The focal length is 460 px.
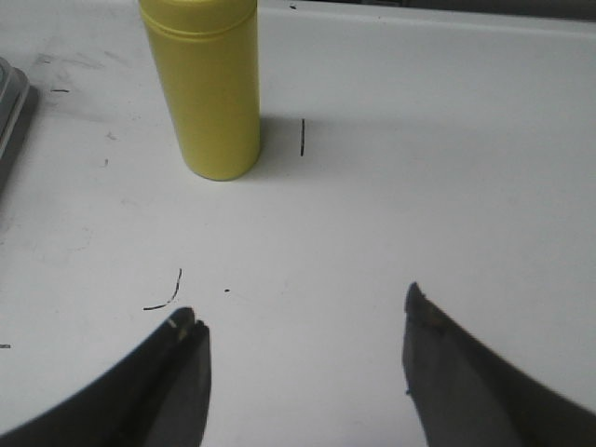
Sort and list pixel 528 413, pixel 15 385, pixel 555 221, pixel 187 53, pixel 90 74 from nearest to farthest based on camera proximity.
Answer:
pixel 528 413
pixel 187 53
pixel 15 385
pixel 555 221
pixel 90 74

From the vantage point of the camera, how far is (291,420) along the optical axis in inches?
11.19

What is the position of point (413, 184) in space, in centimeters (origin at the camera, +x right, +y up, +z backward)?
(9.5, 2.2, -36.9)

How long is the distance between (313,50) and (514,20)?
20.9 centimetres

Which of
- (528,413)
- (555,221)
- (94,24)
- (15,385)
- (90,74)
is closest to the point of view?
(528,413)

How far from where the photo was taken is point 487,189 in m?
0.371

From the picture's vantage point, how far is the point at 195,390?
102 millimetres

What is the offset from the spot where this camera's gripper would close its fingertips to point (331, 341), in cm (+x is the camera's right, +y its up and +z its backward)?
(2.2, -5.4, -19.2)

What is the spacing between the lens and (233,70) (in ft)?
0.850

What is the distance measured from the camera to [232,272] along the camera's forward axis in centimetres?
32.6

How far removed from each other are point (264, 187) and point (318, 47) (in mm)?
161

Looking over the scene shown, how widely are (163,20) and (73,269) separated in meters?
0.186

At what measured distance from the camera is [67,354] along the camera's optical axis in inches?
11.60

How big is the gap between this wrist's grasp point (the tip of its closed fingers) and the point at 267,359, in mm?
195

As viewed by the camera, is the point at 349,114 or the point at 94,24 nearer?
the point at 349,114

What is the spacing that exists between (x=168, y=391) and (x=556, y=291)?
1.068ft

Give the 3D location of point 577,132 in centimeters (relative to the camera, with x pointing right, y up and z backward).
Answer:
(24.6, 7.0, -40.3)

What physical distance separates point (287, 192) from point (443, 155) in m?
0.136

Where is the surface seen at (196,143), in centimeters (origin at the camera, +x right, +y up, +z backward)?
(-6.9, 4.8, -32.0)

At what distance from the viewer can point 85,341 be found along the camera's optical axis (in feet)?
0.982

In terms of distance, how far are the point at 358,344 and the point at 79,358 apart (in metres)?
0.180

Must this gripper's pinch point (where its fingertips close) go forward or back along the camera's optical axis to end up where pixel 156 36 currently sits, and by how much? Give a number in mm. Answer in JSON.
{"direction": "forward", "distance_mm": 122}

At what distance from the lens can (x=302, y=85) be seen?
16.19 inches

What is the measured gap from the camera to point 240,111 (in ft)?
0.969

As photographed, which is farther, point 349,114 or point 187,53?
point 349,114

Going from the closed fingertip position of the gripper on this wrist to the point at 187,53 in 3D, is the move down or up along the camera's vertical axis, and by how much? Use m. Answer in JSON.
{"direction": "up", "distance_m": 0.115}

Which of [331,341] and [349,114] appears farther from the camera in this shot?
[349,114]
